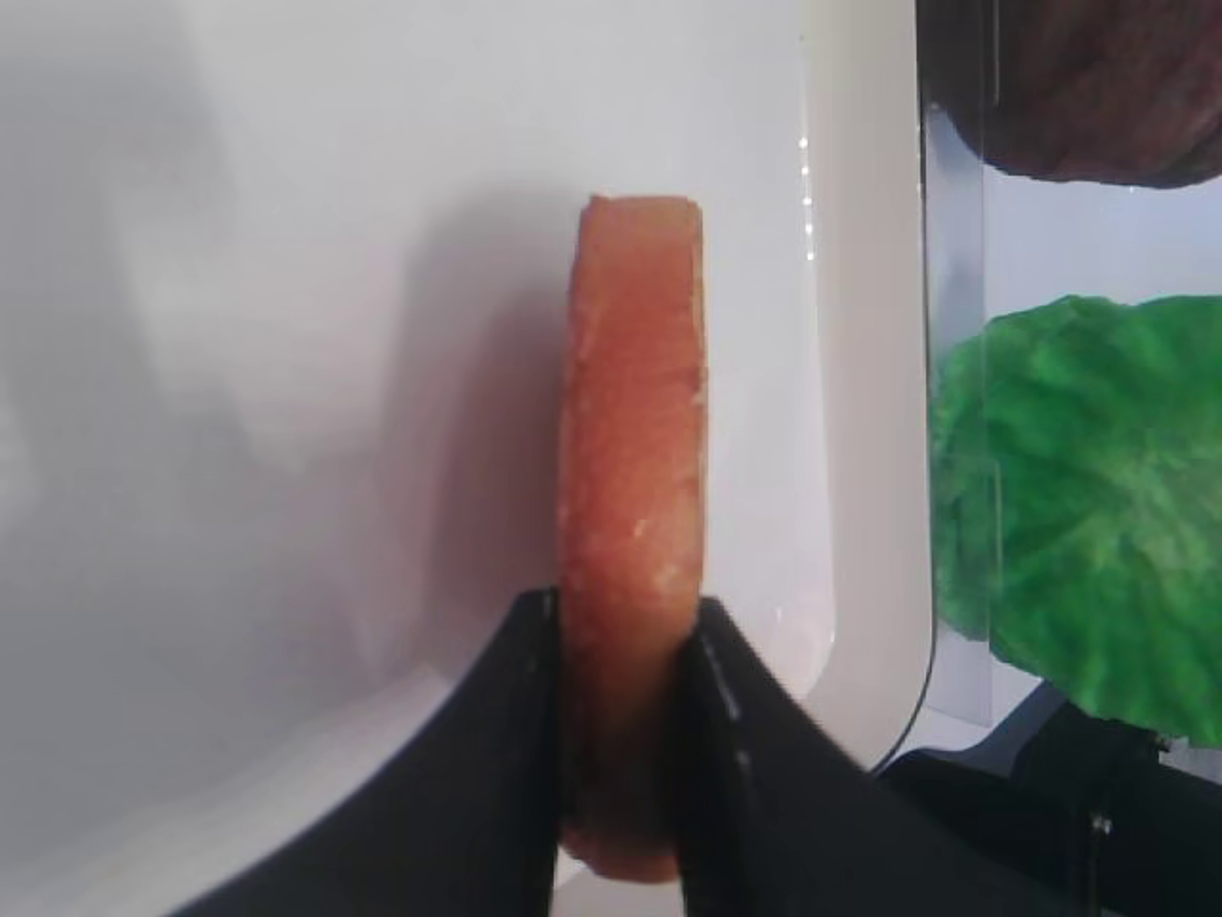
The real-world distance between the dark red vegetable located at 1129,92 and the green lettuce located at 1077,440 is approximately 9.6 centimeters.
